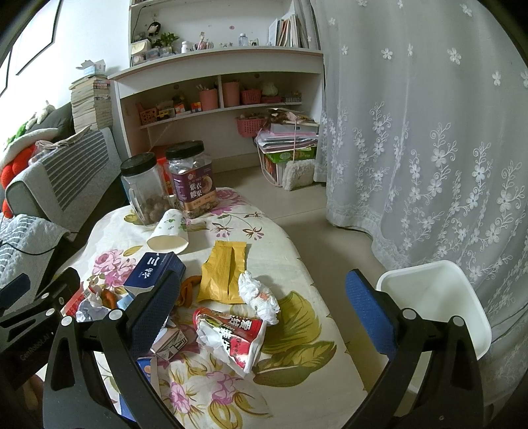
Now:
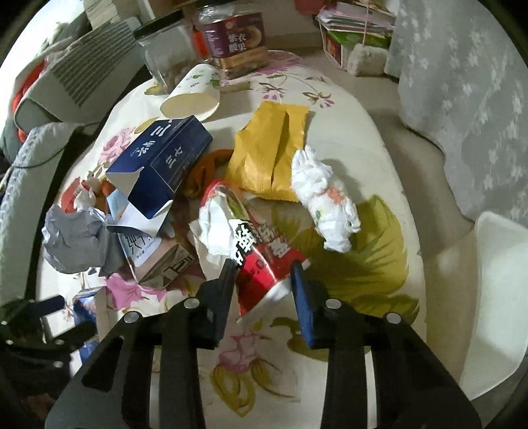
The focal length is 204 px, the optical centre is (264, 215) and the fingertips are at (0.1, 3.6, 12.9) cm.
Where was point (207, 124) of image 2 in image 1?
[181, 256]
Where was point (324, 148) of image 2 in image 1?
[258, 268]
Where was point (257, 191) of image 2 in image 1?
[220, 300]
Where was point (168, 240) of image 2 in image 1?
[172, 328]
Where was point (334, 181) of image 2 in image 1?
[263, 288]
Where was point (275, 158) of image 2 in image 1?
[228, 279]
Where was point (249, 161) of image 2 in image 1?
[212, 282]
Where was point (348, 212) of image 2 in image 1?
[272, 303]
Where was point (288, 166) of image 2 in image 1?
[236, 284]
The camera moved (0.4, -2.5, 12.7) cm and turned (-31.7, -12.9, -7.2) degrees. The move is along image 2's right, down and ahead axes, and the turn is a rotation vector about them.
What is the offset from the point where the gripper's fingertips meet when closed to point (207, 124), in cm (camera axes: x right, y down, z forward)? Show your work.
Match in image 1: (181, 256)
Lens distortion: too large to triangulate
Estimated depth ≈ 24.2 cm
Right of the camera ≈ -7.5 cm
Down from the camera ≈ -11.9 cm
Offset = (right, down, depth) - fingertips = (-7.5, -11.9, 24.2) - (0.1, 3.6, 12.9) = (-7.6, -15.5, 11.3) cm
Between the fingers? no
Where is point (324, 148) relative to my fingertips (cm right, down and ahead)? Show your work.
Match in image 1: (258, 268)
Lens distortion: too large to triangulate
Estimated depth ≈ 19.5 cm
Right of the camera ≈ 6.2 cm
Down from the camera ≈ -6.9 cm
Offset = (right, down, depth) - fingertips = (6.2, -6.9, 19.5) - (0.1, 3.6, 12.9) = (6.1, -10.5, 6.6) cm
Between the fingers? no
